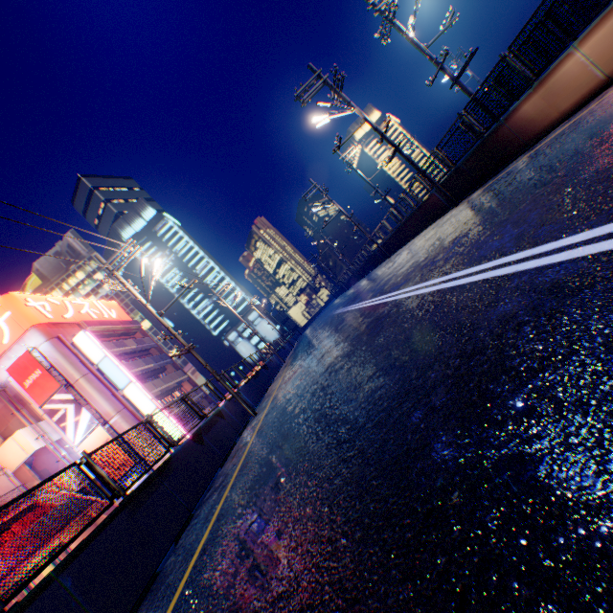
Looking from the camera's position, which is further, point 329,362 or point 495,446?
point 329,362

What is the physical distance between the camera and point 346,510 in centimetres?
236

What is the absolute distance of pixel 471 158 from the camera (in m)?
12.3

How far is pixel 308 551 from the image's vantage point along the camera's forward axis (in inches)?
92.2

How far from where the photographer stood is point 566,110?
8531 millimetres

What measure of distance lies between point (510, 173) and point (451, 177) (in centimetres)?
519

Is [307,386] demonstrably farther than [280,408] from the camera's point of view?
No

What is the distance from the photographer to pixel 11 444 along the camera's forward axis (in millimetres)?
24047

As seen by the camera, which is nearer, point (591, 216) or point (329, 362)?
point (591, 216)

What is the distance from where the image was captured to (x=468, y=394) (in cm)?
228

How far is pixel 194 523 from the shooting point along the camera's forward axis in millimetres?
6207

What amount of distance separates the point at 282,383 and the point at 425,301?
35.6 ft

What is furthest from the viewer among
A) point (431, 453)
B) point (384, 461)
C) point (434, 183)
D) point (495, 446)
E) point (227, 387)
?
point (434, 183)

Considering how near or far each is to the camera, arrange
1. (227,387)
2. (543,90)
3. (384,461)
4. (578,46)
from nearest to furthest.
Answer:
(384,461) < (578,46) < (543,90) < (227,387)

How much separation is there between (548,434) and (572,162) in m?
5.41

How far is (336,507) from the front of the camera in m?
2.51

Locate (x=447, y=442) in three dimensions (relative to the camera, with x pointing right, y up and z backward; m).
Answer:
(0.95, -0.91, -2.05)

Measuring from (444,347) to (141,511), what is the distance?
6692 mm

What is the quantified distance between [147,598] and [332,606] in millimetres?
4936

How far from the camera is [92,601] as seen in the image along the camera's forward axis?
4.45 meters

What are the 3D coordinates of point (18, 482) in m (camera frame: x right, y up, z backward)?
(-21.25, -12.97, -22.62)

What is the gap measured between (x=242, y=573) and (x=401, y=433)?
2.05m

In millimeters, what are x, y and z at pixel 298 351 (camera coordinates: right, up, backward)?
(-681, -3804, -25625)
